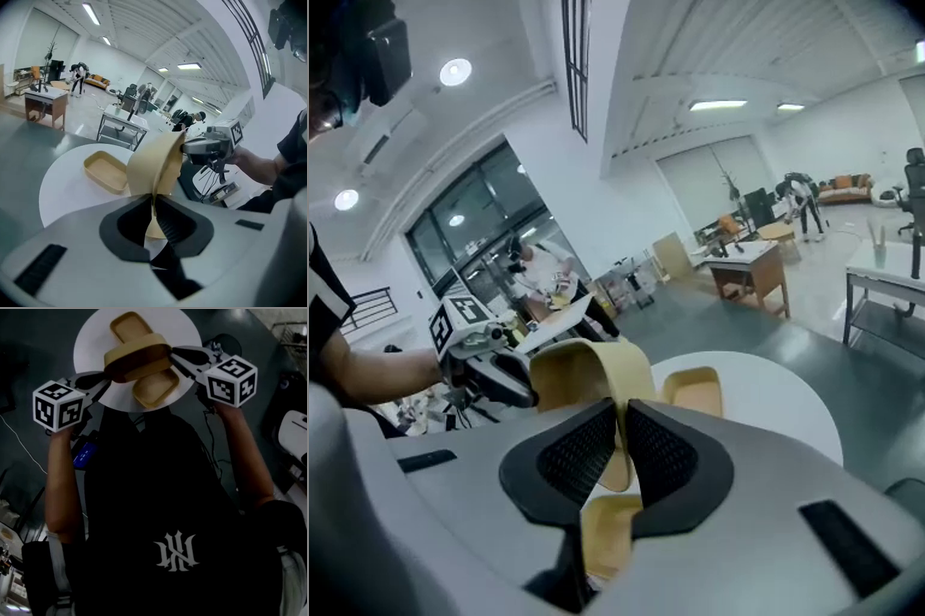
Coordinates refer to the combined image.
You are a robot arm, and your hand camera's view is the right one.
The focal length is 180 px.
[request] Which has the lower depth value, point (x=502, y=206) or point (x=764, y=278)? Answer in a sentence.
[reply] In the comparison between point (x=502, y=206) and point (x=764, y=278), the closer to the camera is point (x=764, y=278).
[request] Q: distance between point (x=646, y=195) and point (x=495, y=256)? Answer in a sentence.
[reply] The actual distance between point (x=646, y=195) and point (x=495, y=256) is close to 3.29 m.
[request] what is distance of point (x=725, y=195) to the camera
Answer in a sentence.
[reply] The range from the camera to point (x=725, y=195) is 3.50 m.
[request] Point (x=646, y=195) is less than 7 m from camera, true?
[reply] Yes
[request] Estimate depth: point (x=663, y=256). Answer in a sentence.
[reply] The range from the camera to point (x=663, y=256) is 3.47 m.
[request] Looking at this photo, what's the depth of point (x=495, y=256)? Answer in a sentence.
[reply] In camera coordinates, point (x=495, y=256) has a depth of 3.30 m.
